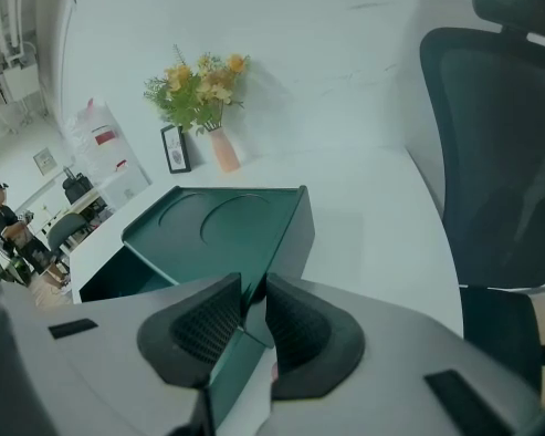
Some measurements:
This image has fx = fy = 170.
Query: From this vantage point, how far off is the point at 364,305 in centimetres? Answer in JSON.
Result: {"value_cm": 7}
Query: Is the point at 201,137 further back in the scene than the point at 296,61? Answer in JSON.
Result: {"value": true}
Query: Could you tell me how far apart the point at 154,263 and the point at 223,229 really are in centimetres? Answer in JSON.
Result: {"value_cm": 9}
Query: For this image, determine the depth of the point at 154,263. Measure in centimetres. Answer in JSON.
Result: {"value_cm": 15}
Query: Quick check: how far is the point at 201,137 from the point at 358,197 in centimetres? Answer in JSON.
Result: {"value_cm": 55}
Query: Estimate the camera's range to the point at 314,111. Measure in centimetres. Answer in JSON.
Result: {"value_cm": 35}
